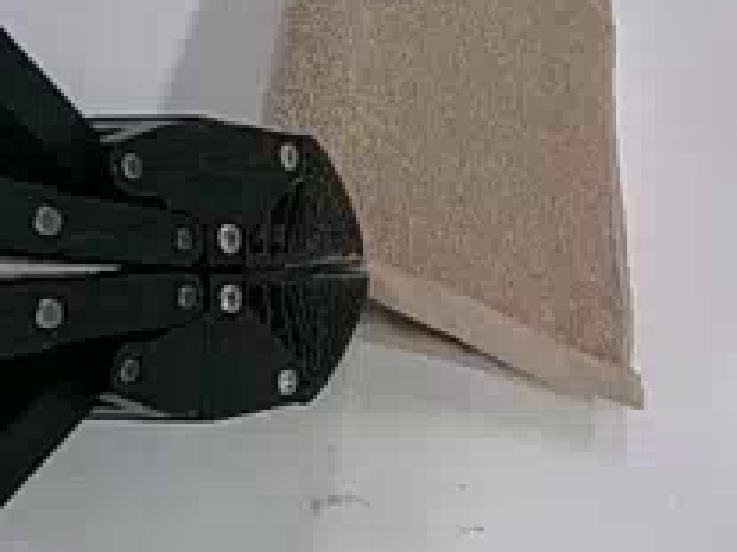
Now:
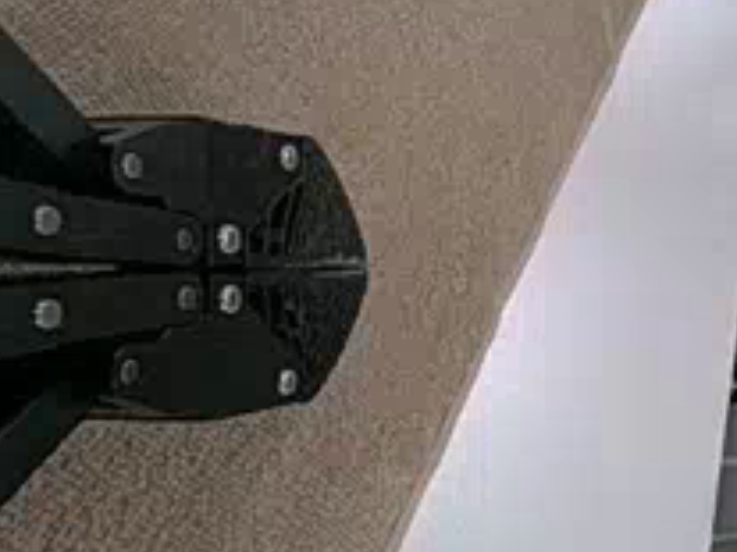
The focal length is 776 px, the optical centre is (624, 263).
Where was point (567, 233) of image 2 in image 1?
out of view
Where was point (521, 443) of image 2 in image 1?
out of view
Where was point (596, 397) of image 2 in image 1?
out of view
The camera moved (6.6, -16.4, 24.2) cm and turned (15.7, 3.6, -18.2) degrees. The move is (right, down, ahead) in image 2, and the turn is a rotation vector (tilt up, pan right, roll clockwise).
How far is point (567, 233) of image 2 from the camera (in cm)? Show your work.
Same point in image 1: out of view, so can't triangulate
Depth by eye ≈ 36.8 cm
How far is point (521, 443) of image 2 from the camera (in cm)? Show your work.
Same point in image 1: out of view, so can't triangulate
Depth by eye ≈ 30.5 cm
